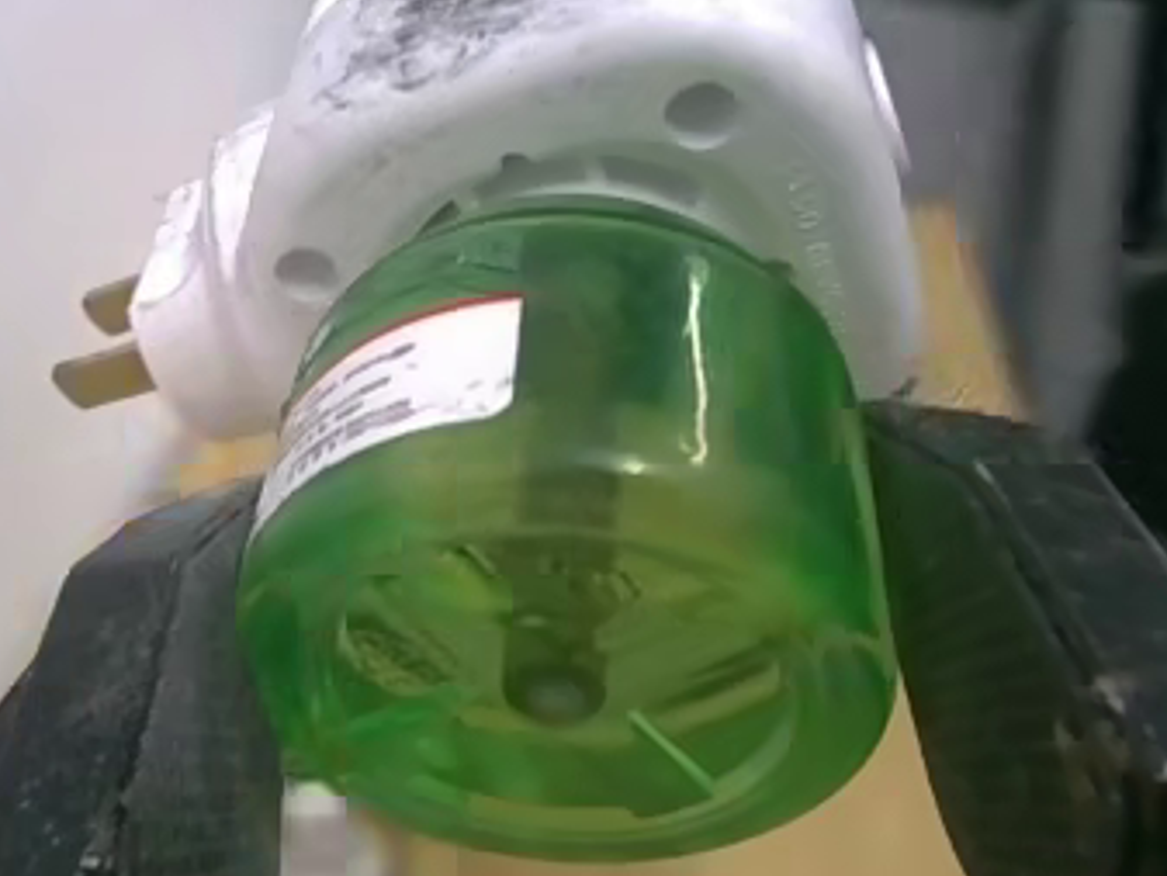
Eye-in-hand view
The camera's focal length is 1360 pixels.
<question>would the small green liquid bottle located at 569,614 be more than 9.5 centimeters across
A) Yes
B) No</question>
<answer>B</answer>
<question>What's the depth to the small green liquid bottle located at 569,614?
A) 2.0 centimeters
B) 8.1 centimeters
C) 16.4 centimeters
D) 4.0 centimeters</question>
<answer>B</answer>
